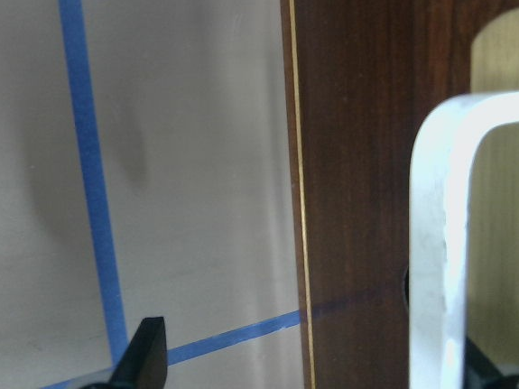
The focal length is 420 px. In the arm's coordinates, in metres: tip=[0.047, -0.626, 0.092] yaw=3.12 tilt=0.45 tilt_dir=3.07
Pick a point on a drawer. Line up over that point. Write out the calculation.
Drawer: at (363, 162)
Going straight down, the gripper lands at: (209, 253)
Error right in the image ≈ 0.053 m
Error up in the image ≈ 0.057 m
Image right, in the arm's axes = (cos(yaw), sin(yaw)) = (cos(3.12), sin(3.12)) = (-1.000, 0.022)
Image up, in the arm's axes = (-sin(yaw), cos(yaw)) = (-0.022, -1.000)
Move = error right * image right + error up * image up = 0.053 * (-1.000, 0.022) + 0.057 * (-0.022, -1.000) = (-0.054, -0.056) m
Target = tip + move = (0.047, -0.626) + (-0.054, -0.056) = (-0.007, -0.682) m
Distance to move = sqrt((-0.054)^2 + (-0.056)^2) = 0.078 m
Lined up before moving (within 0.02 m)? 0.078 >= 0.02, so no
